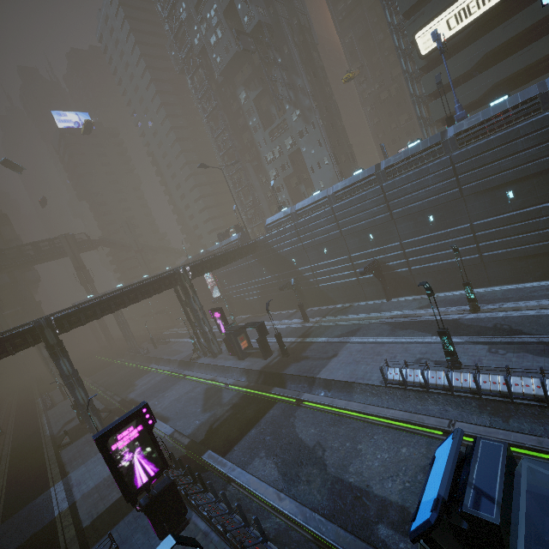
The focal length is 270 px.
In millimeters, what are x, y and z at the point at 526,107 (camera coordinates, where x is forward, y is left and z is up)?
(19438, -17828, 11814)

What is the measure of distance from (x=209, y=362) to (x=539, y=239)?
33567mm

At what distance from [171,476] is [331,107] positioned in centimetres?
5461

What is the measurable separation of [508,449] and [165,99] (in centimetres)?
8509

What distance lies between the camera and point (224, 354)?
1347 inches

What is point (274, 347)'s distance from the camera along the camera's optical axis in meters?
30.0

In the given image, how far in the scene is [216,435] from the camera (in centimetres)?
2067

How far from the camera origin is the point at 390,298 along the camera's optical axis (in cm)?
3023

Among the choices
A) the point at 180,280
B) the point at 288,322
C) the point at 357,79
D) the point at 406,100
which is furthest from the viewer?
the point at 357,79

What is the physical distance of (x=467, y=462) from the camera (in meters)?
6.18

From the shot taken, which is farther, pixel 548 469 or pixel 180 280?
pixel 180 280

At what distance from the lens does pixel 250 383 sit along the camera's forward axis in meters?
25.1

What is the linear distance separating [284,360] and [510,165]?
78.6 feet

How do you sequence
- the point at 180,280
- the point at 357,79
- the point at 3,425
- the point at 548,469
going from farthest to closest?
the point at 357,79 → the point at 3,425 → the point at 180,280 → the point at 548,469

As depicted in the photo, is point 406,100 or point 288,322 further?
point 406,100

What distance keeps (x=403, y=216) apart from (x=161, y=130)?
69.5 metres

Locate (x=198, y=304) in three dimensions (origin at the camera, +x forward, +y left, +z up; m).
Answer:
(33.91, 9.38, -3.66)

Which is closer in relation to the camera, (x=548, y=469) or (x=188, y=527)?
(x=548, y=469)

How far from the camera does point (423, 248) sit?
1043 inches

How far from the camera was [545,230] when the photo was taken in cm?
2048

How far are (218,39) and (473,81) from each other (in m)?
41.0

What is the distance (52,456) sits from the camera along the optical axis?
83.1ft

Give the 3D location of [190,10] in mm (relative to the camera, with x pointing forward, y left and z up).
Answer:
(48781, 15015, 46876)
